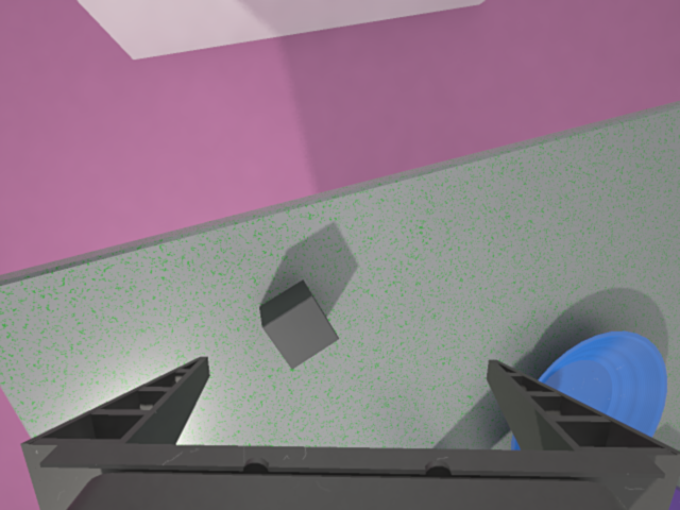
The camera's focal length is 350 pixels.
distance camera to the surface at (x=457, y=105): 0.992m
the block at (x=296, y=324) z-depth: 0.175m
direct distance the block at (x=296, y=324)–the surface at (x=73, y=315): 0.109m
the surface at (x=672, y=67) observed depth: 1.162m
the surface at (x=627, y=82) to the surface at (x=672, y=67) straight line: 0.189m
